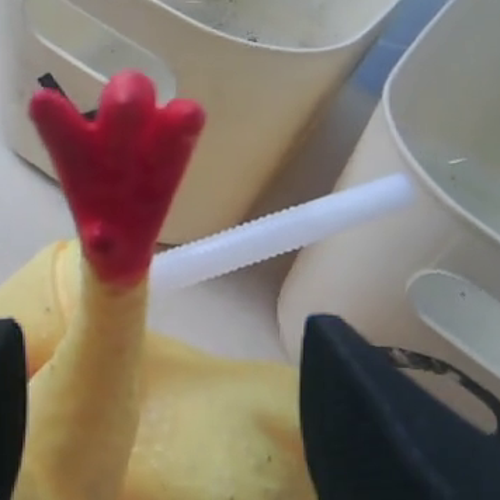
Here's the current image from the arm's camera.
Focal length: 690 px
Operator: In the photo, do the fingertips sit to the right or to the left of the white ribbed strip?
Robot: Left
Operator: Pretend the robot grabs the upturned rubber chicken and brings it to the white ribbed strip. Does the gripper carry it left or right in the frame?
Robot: Right
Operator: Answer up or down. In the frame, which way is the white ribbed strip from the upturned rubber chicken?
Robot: Up
